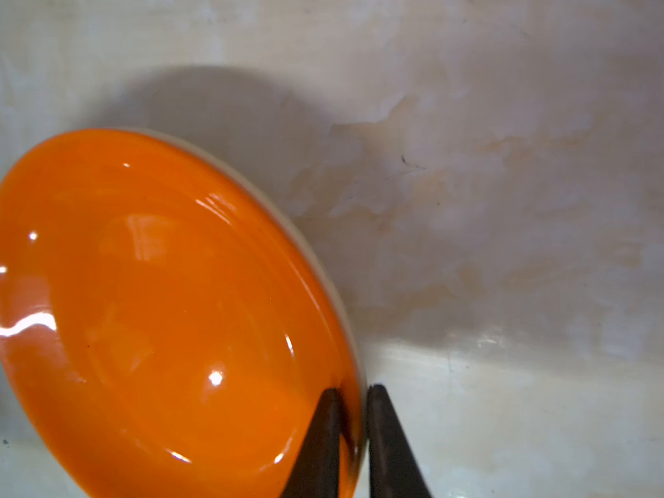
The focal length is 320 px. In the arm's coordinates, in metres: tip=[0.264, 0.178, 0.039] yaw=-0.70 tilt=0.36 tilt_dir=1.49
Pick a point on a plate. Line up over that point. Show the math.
Plate: at (164, 324)
Spot straight below the gripper: (368, 347)
Error right in the image ≈ -0.074 m
Error up in the image ≈ 0.010 m
Image right, in the arm's axes = (cos(yaw), sin(yaw)) = (cos(-0.70), sin(-0.70)) = (0.765, -0.644)
Image up, in the arm's axes = (-sin(yaw), cos(yaw)) = (0.644, 0.765)
Move = error right × image right + error up × image up = -0.074 × (0.765, -0.644) + 0.010 × (0.644, 0.765) = (-0.050, 0.055) m
New position = tip + move = (0.264, 0.178) + (-0.050, 0.055) = (0.214, 0.233) m
Length of the move = √((-0.050)² + 0.055²) = 0.074 m
Lined up to begin with (within 0.02 m)? 0.074 ≥ 0.02, so no
